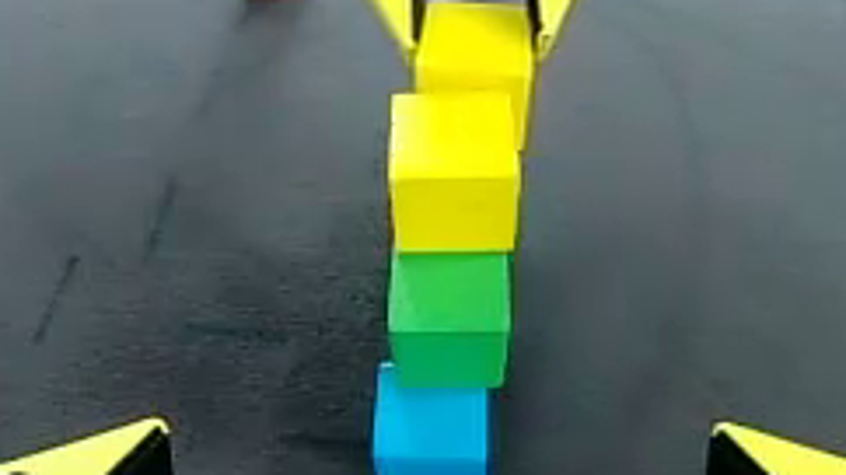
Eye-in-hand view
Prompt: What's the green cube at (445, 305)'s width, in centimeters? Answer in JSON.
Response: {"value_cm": 3.0}

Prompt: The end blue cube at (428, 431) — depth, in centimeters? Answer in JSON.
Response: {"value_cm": 18.8}

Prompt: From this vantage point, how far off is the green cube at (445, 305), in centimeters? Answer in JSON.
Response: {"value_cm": 18.4}

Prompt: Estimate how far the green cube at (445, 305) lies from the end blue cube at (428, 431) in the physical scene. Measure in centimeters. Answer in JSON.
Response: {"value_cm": 3.6}

